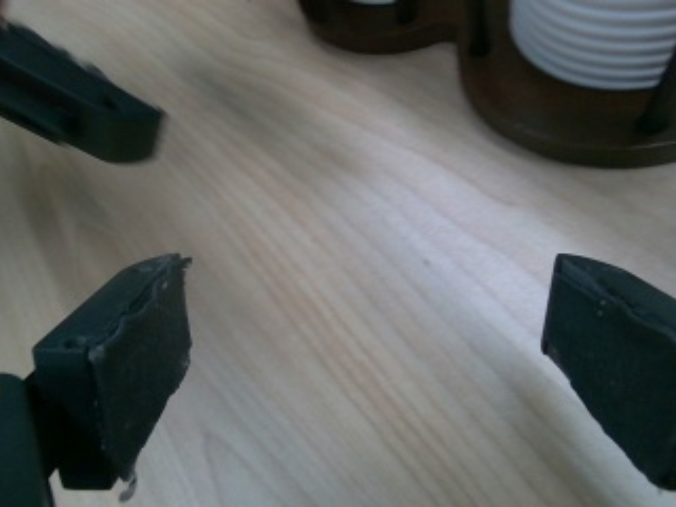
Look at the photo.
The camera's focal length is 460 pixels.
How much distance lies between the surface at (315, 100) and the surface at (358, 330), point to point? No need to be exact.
11cm.
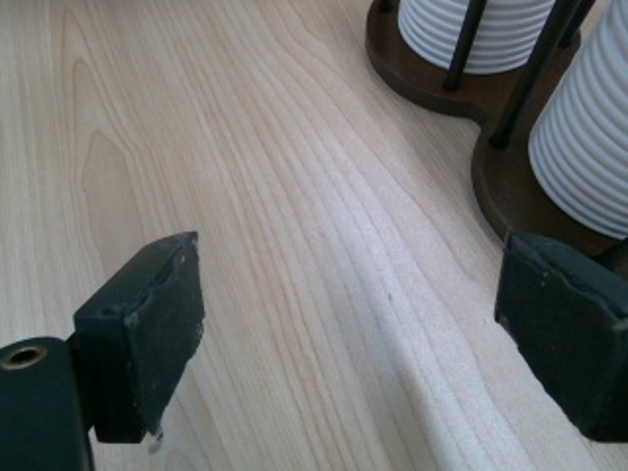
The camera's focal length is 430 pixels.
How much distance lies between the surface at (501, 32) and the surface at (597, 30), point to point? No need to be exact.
5cm.
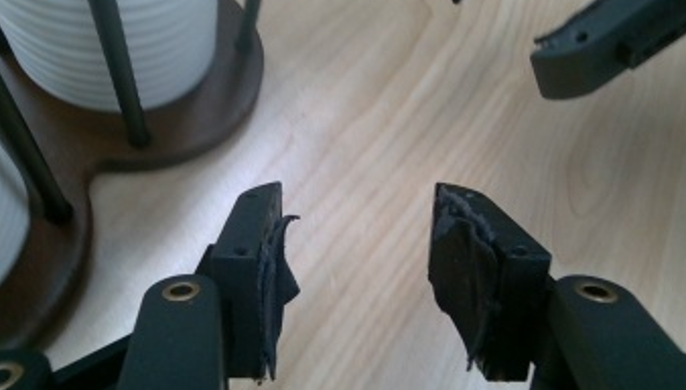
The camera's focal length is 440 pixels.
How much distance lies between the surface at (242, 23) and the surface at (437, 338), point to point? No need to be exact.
15cm.
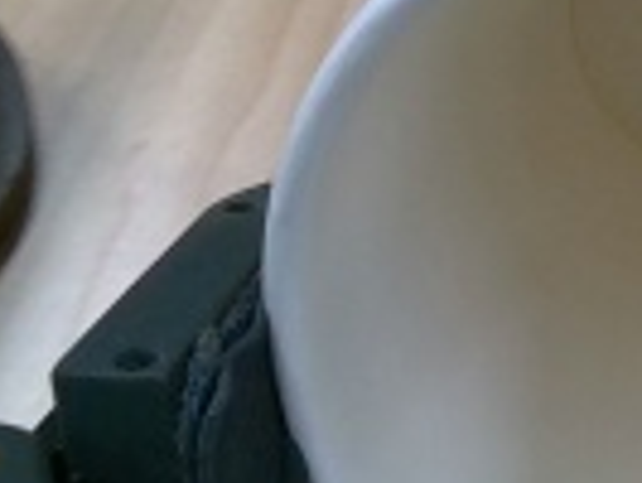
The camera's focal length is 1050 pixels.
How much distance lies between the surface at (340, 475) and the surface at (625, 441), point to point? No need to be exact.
3cm.
